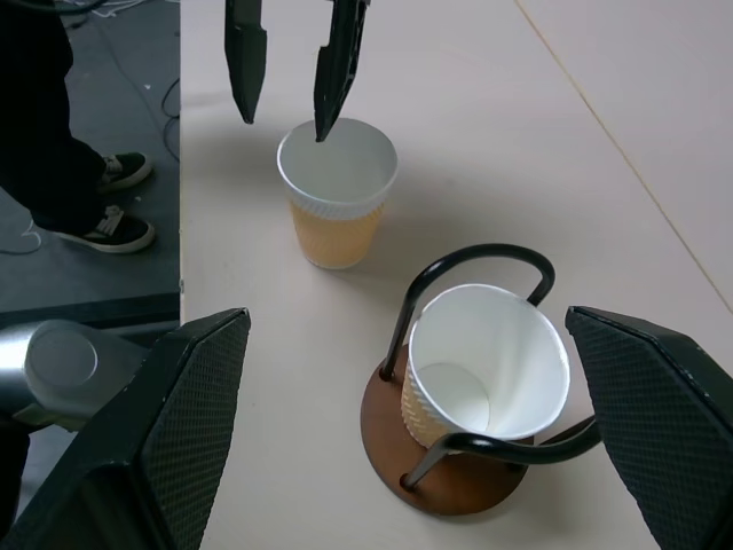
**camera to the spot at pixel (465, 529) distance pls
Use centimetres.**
25.3

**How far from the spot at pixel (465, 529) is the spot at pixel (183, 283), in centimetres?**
24.5

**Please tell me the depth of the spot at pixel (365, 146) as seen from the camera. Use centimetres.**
30.5

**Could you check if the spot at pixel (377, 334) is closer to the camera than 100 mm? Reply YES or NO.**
NO

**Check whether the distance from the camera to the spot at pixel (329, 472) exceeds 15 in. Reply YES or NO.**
NO

